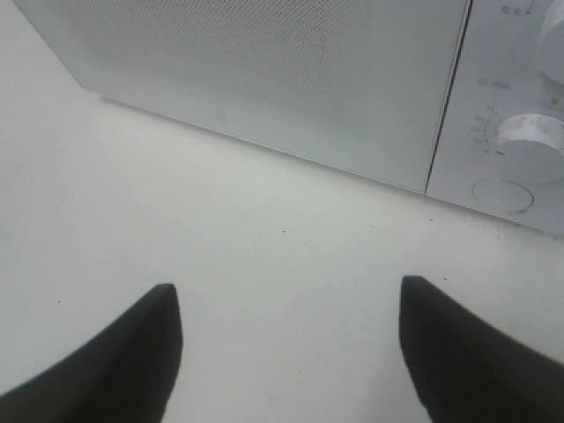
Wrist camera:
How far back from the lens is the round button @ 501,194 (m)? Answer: 0.278 m.
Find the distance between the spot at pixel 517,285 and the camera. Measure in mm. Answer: 301 mm.
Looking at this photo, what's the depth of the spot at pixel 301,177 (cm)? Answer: 35.5 cm.
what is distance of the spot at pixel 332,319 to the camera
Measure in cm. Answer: 30.3 cm.
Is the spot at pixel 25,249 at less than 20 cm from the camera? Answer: Nope.
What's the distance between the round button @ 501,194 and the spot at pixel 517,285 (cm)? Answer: 6.9 cm.
